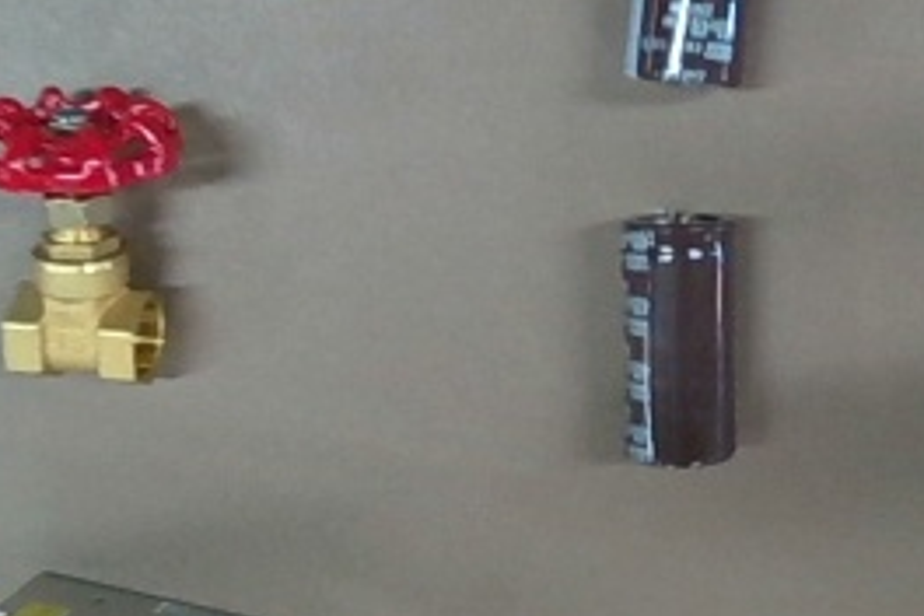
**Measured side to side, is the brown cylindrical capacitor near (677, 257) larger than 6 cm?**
no

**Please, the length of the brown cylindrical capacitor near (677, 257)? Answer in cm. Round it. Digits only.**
6

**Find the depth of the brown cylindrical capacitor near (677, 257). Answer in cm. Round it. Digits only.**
33

